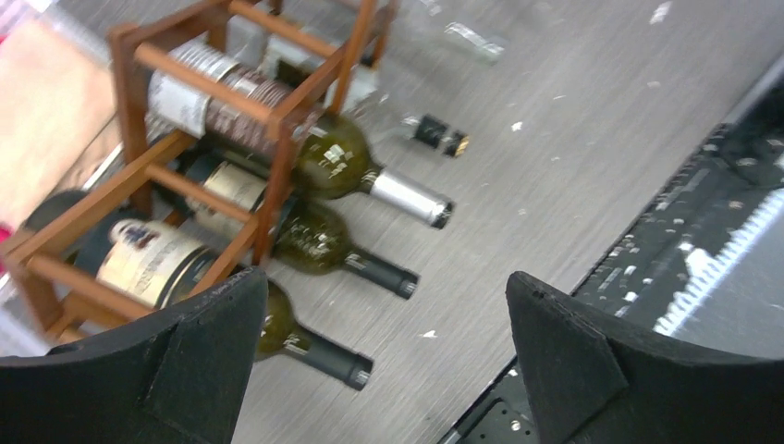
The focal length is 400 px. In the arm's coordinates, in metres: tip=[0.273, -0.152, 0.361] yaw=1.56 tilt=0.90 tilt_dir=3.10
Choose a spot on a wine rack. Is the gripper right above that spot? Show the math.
Wine rack: at (36, 277)
Where the gripper would land: (380, 246)
Error right in the image ≈ -0.239 m
Error up in the image ≈ -0.015 m
Image right, in the arm's axes = (cos(yaw), sin(yaw)) = (cos(1.56), sin(1.56)) = (0.011, 1.000)
Image up, in the arm's axes = (-sin(yaw), cos(yaw)) = (-1.000, 0.011)
Move = error right × image right + error up × image up = -0.239 × (0.011, 1.000) + (-0.015) × (-1.000, 0.011) = (0.012, -0.239) m
New position = tip + move = (0.273, -0.152) + (0.012, -0.239) = (0.285, -0.391) m
Length of the move = √(0.012² + (-0.239)²) = 0.239 m
Lined up (within 0.02 m)? 0.239 ≥ 0.02, so no
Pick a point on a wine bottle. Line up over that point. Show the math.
Wine bottle: at (137, 253)
Where the gripper would land: (380, 246)
Error right in the image ≈ -0.188 m
Error up in the image ≈ 0.000 m
Image right, in the arm's axes = (cos(yaw), sin(yaw)) = (cos(1.56), sin(1.56)) = (0.011, 1.000)
Image up, in the arm's axes = (-sin(yaw), cos(yaw)) = (-1.000, 0.011)
Move = error right × image right + error up × image up = -0.188 × (0.011, 1.000) + 0.000 × (-1.000, 0.011) = (-0.002, -0.188) m
New position = tip + move = (0.273, -0.152) + (-0.002, -0.188) = (0.271, -0.340) m
Length of the move = √((-0.002)² + (-0.188)²) = 0.188 m
Lined up to begin with (within 0.02 m)? 0.188 ≥ 0.02, so no
